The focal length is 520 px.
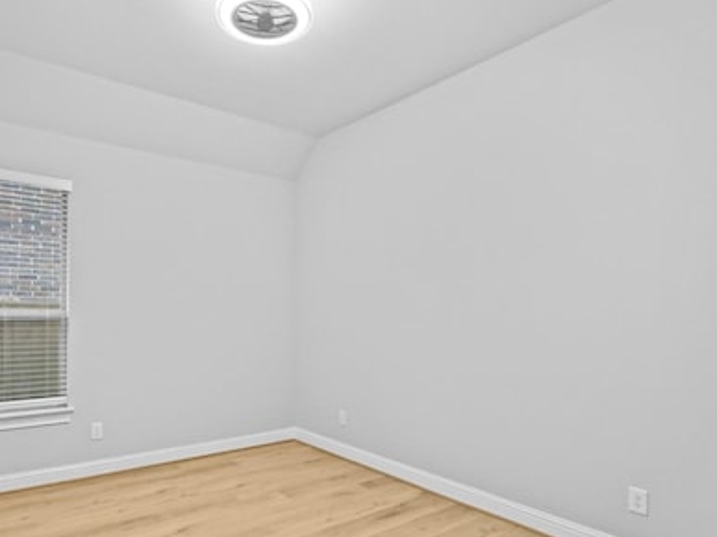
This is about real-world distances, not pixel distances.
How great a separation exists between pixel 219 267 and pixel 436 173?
1919 millimetres

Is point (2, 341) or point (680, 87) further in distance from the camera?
point (2, 341)

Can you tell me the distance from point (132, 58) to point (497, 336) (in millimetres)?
2804

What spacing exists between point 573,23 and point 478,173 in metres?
0.90

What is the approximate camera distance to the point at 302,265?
4811 millimetres

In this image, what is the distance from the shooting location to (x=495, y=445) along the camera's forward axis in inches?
128

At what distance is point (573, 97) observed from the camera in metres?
3.07

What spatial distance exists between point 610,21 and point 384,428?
286cm

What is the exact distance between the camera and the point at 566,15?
304 cm

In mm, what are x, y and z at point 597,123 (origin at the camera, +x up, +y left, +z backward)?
(741, -1218, -2973)

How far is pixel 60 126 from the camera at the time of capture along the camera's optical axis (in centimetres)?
349

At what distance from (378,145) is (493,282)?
148 centimetres

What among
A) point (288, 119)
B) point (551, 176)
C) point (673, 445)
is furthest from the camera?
point (288, 119)

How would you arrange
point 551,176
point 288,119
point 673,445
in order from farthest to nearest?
point 288,119
point 551,176
point 673,445

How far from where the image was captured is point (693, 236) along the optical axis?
2.61 metres

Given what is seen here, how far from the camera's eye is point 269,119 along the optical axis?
4254 mm

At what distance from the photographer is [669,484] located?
257 centimetres

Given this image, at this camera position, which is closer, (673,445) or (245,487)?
(673,445)

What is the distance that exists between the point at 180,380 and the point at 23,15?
2.64 m

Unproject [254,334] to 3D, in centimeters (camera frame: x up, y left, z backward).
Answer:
(-59, 94, -455)

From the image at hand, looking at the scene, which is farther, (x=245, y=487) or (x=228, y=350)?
(x=228, y=350)

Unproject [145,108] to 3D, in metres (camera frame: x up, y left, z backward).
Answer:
(1.14, 1.53, -3.68)

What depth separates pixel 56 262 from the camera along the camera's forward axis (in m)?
3.47
